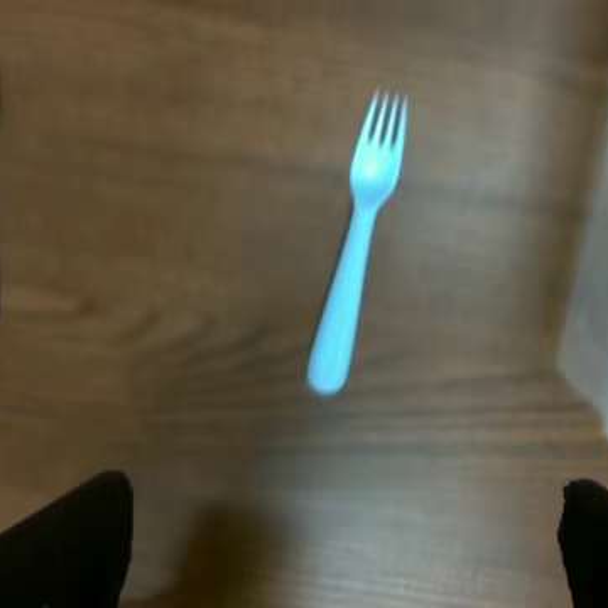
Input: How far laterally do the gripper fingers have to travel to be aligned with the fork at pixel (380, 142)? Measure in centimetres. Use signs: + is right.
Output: +1.6
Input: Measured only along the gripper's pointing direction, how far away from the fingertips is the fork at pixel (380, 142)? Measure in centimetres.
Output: 23.0
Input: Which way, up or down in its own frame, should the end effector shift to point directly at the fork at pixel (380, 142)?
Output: up
